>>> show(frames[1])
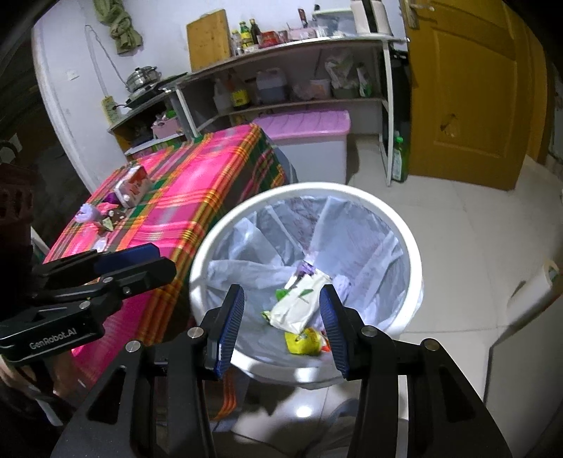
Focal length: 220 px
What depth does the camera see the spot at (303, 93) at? about 99.1 cm
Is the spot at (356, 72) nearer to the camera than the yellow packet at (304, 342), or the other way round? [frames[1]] the yellow packet at (304, 342)
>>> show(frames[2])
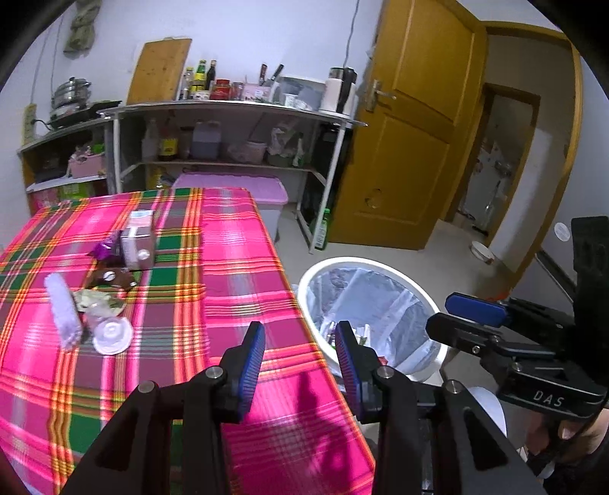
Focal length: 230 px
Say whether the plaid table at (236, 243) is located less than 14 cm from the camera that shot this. no
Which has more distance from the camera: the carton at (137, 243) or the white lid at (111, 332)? the carton
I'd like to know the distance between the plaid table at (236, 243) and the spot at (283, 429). about 25.4 cm
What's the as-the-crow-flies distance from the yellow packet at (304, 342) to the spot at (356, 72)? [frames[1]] about 119.2 cm
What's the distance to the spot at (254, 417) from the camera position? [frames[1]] about 46.2 cm
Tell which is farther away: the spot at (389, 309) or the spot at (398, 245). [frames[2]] the spot at (398, 245)
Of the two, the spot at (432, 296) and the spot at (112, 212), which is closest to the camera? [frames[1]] the spot at (112, 212)
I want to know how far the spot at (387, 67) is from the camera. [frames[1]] about 56.5 cm
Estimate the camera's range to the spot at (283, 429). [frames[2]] about 14.8 cm
